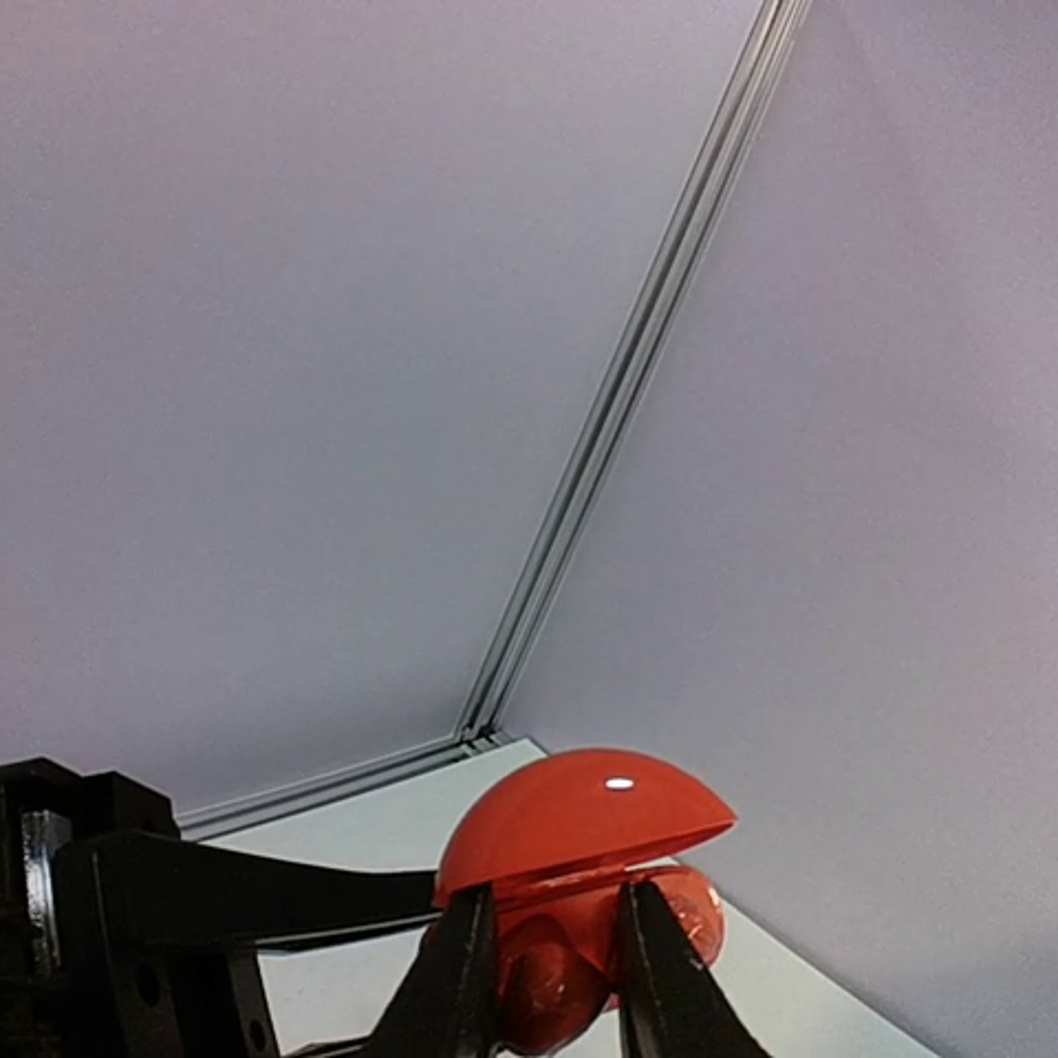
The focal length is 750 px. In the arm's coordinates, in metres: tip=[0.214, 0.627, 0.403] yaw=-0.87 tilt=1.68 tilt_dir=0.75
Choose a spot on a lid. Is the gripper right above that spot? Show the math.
Lid: at (578, 816)
Spot straight below the gripper: (554, 914)
Offset right in the picture ≈ -0.002 m
Offset up in the picture ≈ 0.004 m
Picture right, in the arm's axes = (cos(yaw), sin(yaw)) = (cos(-0.87), sin(-0.87)) = (0.645, -0.764)
Picture up, in the arm's axes = (-sin(yaw), cos(yaw)) = (0.764, 0.645)
Move = offset right × picture right + offset up × picture up = -0.002 × (0.645, -0.764) + 0.004 × (0.764, 0.645) = (0.002, 0.004) m
New position = tip + move = (0.214, 0.627) + (0.002, 0.004) = (0.216, 0.631) m
Distance to move = √(0.002² + 0.004²) = 0.004 m
Lined up (within 0.02 m)? 0.004 < 0.02, so yes
